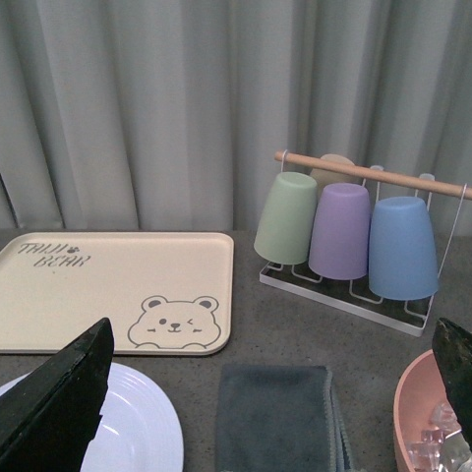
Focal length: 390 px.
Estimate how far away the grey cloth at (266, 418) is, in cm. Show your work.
True size ~ 11.8 cm
Endpoints: (216, 418), (340, 418)
Size in pixels = 340 - 216 = 124 px
Depth = focal length * true size / size in pixels = 390 * 11.8 / 124 = 37.1 cm
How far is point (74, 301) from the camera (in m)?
0.550
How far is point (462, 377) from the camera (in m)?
0.088
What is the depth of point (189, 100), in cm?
58.8
